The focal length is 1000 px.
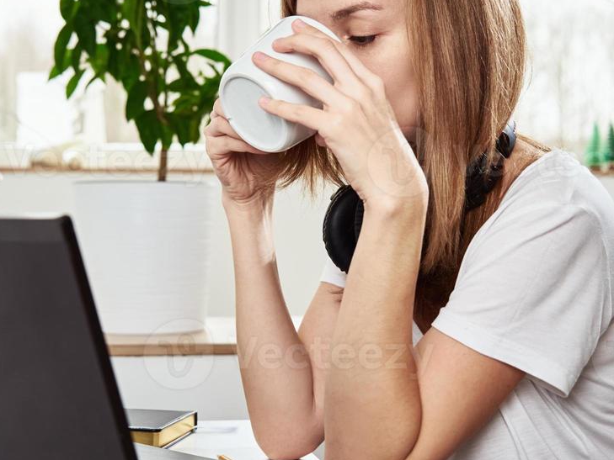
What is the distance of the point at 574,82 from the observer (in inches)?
131

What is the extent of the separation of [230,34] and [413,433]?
2354 mm

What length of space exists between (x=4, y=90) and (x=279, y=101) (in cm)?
228

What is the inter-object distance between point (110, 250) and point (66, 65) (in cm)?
40

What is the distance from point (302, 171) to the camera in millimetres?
1180

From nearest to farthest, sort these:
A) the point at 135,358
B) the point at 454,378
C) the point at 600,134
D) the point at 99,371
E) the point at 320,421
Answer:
the point at 99,371 < the point at 454,378 < the point at 320,421 < the point at 135,358 < the point at 600,134

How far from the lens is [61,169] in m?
2.88

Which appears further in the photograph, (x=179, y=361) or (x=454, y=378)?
(x=179, y=361)

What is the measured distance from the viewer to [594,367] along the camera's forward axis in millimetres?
956

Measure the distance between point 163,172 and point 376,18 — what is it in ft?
3.76

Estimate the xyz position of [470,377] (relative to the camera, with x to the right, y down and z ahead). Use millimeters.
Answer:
(138, 125, 863)

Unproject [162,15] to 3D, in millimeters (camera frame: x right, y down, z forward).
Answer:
(-289, -432, 1974)

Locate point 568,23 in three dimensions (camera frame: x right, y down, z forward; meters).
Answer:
(0.86, -0.68, 3.32)

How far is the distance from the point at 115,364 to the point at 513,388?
1064mm

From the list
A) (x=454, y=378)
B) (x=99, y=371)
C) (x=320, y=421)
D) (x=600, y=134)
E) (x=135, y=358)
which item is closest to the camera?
(x=99, y=371)

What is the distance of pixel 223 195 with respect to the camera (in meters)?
1.12

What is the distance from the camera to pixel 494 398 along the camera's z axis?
88 centimetres

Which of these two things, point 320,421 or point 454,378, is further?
point 320,421

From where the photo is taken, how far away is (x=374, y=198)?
0.84 metres

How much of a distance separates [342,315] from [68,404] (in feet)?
1.18

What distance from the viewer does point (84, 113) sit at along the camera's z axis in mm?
2975

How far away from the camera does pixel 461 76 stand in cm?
99

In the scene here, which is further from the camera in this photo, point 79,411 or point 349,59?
point 349,59
